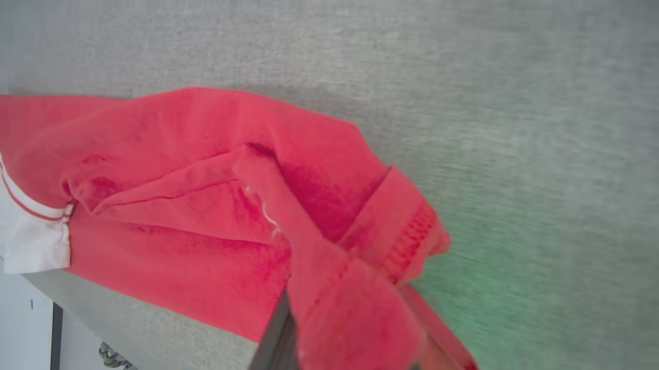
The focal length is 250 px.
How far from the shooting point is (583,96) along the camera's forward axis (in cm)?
9.2

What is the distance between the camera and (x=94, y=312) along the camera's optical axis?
21.0 centimetres

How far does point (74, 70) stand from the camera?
19.2 cm

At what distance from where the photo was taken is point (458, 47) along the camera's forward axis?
0.106 m

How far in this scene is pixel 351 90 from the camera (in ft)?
0.389

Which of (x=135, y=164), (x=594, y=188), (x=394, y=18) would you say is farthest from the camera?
(x=135, y=164)

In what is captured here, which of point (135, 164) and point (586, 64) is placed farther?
point (135, 164)

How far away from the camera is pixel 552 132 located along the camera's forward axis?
95 mm

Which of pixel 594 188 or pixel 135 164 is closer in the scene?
pixel 594 188

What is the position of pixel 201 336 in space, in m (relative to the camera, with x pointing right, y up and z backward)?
(-0.081, -0.098, -0.162)

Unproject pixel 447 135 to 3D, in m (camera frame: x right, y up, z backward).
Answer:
(0.051, 0.021, -0.106)

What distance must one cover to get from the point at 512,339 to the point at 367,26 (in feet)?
0.489

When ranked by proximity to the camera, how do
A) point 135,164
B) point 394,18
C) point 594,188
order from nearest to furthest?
point 594,188, point 394,18, point 135,164

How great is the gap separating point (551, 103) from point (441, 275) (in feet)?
0.267

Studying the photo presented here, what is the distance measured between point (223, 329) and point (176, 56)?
169mm

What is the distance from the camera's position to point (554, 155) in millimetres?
94

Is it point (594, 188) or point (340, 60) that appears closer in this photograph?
point (594, 188)

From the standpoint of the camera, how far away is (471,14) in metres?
0.105

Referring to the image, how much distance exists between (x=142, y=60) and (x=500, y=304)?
24.1cm

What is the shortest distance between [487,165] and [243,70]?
0.423 ft

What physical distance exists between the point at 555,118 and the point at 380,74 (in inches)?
2.82

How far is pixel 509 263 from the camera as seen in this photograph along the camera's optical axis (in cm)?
9.8

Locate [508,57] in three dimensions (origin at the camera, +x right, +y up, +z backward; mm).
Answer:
(74, 52, -100)
